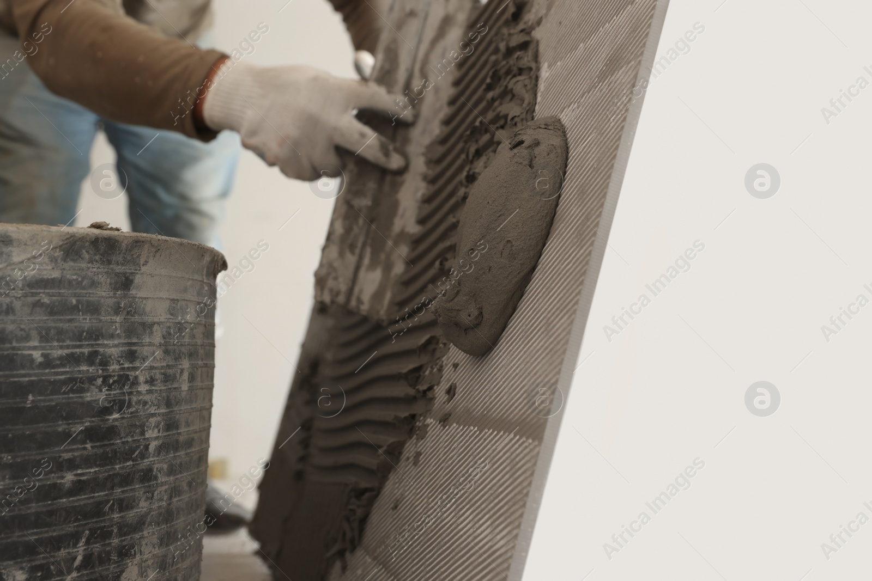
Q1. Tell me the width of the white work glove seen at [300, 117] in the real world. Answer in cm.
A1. Just about 10.0 cm.

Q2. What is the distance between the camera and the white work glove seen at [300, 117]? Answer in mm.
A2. It's about 844 mm away.

